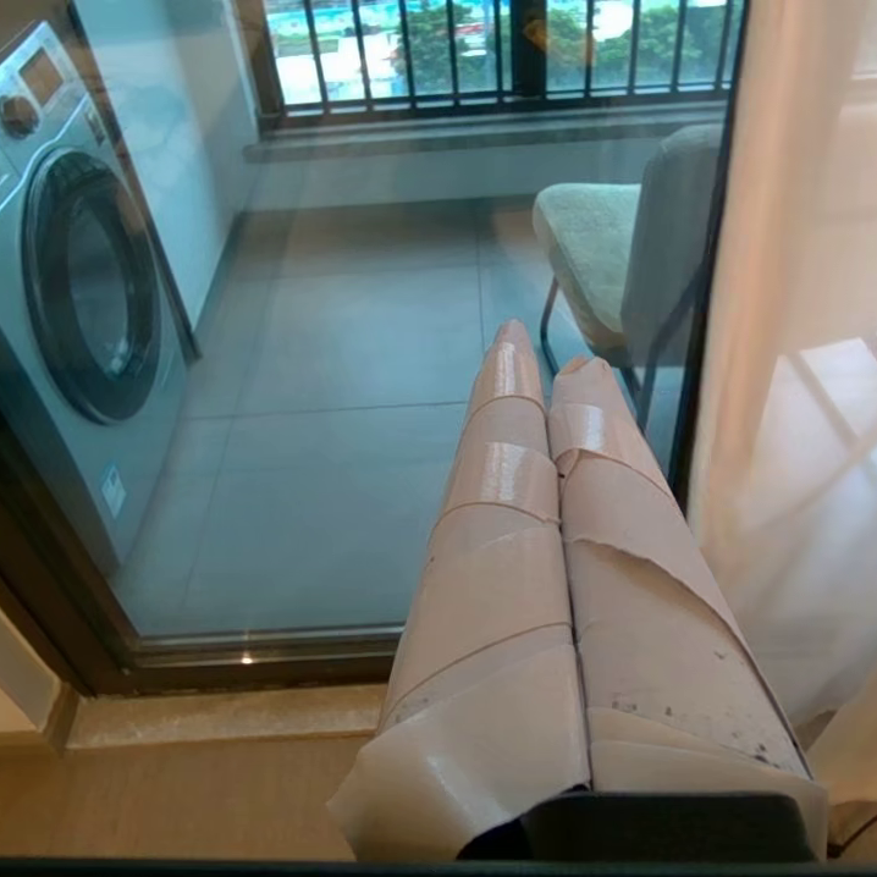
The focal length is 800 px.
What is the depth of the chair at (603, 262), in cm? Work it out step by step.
True size ≈ 15.0 cm
Opposite edges: (548, 253), (692, 278)
Apparent size = √((692 − 548)² + (278 − 253)²) = 146 px
Depth = focal length × true size ÷ apparent size = 800 × 15.0 ÷ 146 = 82.2 cm
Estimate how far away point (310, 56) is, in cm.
66.1
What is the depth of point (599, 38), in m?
0.646
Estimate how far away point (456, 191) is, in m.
0.748
